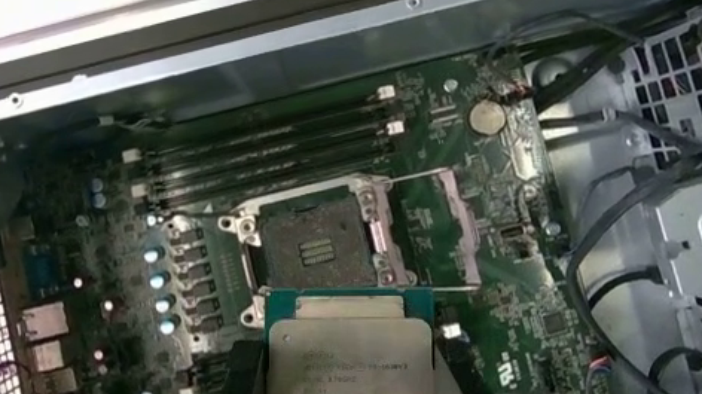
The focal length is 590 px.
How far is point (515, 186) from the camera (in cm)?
34.0
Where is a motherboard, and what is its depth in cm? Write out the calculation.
Location: (153, 237)
Opposite edges: (25, 331), (566, 231)
Size in pixels = √((566 - 25)² + (331 - 231)²) = 550 px
Actual size ≈ 30.2 cm
Depth = focal length · actual size / size in pixels = 590 · 30.2 / 550 = 32.4 cm
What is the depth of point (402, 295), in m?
0.17
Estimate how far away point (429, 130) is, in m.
0.34
